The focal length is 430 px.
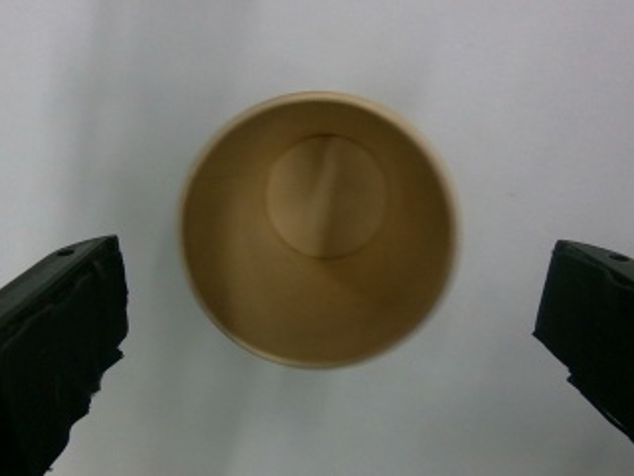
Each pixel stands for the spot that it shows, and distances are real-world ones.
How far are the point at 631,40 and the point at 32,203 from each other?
26.7cm

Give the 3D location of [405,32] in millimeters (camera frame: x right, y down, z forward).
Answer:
(35, -82, 174)

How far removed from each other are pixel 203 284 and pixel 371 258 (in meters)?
0.078

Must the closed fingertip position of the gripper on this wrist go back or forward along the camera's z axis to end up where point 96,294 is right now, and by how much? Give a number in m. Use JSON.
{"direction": "back", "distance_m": 0.036}

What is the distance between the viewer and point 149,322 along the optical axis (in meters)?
0.212

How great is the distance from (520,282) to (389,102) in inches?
3.87

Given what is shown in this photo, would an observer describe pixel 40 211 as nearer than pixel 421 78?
No

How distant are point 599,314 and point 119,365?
0.218m

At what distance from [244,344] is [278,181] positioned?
86 millimetres

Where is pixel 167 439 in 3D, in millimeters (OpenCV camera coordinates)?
(-81, 109, 228)

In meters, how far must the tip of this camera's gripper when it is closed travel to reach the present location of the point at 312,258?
0.079

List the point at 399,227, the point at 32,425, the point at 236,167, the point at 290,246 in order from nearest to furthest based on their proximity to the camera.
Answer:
the point at 32,425 → the point at 236,167 → the point at 399,227 → the point at 290,246

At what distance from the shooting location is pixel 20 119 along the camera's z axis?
0.627ft

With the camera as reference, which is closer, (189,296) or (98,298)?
(98,298)

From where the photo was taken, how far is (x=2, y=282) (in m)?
0.212

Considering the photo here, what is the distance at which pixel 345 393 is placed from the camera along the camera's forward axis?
215mm

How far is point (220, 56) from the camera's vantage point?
0.591 ft

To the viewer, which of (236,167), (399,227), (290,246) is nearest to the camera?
(236,167)

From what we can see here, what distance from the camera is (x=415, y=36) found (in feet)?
0.572

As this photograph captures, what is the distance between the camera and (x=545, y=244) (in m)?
0.192

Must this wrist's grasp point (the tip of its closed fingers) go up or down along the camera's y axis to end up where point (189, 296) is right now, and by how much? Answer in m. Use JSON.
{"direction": "down", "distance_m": 0.021}

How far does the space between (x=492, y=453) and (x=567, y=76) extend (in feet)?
0.580

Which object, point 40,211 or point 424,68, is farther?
point 40,211

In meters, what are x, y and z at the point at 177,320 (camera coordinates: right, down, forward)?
(-0.070, 0.041, 0.211)

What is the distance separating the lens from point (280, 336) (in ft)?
0.429

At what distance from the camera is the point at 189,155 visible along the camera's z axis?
191mm

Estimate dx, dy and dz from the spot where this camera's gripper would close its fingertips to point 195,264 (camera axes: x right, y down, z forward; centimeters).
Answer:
(-3.7, 0.0, 0.6)
